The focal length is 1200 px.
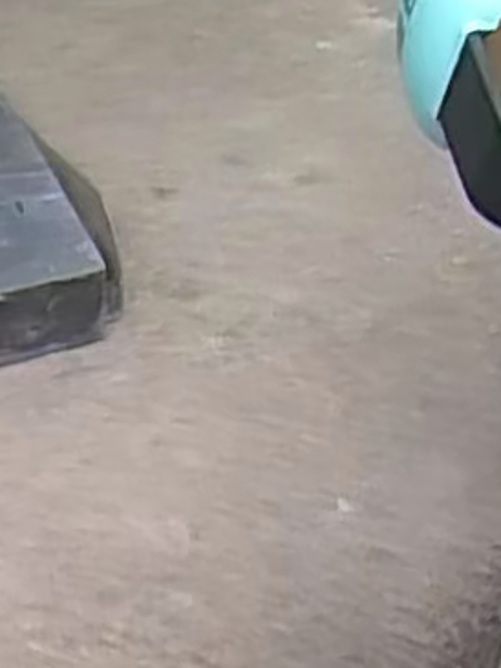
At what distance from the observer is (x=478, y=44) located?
72.5 cm

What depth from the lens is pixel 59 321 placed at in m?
0.95

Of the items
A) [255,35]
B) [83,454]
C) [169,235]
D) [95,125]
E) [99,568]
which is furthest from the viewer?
[255,35]

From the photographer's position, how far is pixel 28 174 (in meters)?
0.99

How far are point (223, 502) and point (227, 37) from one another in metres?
0.71

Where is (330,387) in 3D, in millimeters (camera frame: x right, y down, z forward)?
(63, 42, 962)

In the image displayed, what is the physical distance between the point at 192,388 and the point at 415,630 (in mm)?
264

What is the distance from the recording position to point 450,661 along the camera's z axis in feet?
2.51

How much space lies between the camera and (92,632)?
75.9 centimetres

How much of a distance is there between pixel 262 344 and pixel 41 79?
0.47m

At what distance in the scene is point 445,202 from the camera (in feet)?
3.84

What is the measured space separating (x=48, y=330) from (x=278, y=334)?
0.20 metres

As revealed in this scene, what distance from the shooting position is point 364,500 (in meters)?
0.87

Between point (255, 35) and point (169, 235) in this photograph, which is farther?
point (255, 35)

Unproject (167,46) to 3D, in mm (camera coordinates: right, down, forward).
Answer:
(-96, -329, 1363)

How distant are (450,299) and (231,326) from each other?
20.1 cm

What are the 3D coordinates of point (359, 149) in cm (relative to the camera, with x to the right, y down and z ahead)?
(11.1, -19.0, 124.0)

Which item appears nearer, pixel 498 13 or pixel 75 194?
pixel 498 13

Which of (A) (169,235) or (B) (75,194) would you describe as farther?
(A) (169,235)

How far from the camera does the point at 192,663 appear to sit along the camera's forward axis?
0.75 metres

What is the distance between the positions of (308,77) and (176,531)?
0.69 metres

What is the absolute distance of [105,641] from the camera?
75.4 centimetres

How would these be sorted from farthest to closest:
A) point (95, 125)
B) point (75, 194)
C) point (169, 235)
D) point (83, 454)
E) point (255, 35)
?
point (255, 35) > point (95, 125) > point (169, 235) > point (75, 194) > point (83, 454)
